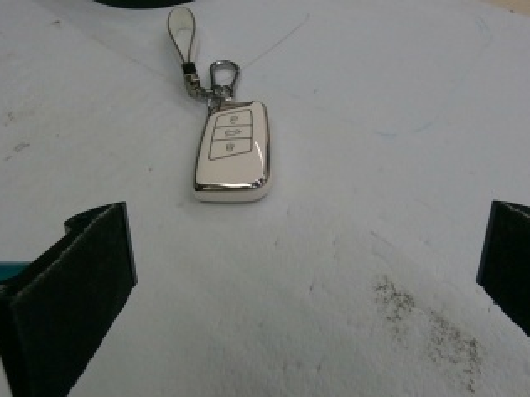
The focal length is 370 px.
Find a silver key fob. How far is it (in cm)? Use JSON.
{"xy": [233, 178], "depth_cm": 18.1}
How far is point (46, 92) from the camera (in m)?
0.24
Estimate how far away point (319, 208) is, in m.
0.19
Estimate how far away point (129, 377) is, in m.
0.14
